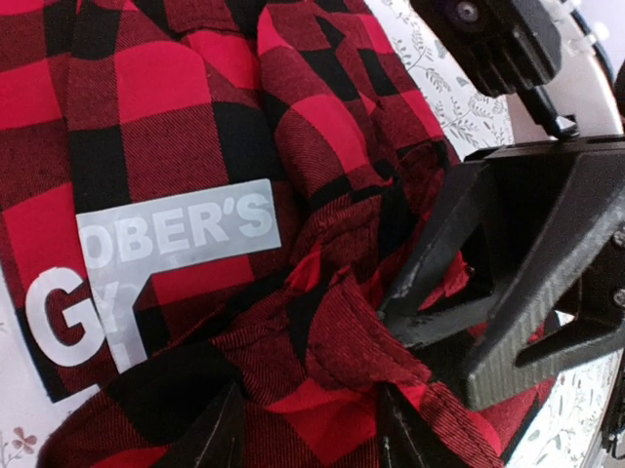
How far is point (364, 88) beyond point (277, 219) as seen from the camera? Tell me briefly.
6.2 cm.
farther from camera: point (230, 44) than the grey printed label at pixel (176, 234)? (Y/N)
Y.
How much farther away does point (432, 154) sit than point (590, 306)? Tell me briefly.
About 9.5 cm further away.
Point (289, 340): less than 20 cm from camera? (Y/N)
Y.
depth of point (218, 354)
Tell me briefly.
Depth: 9.5 cm.
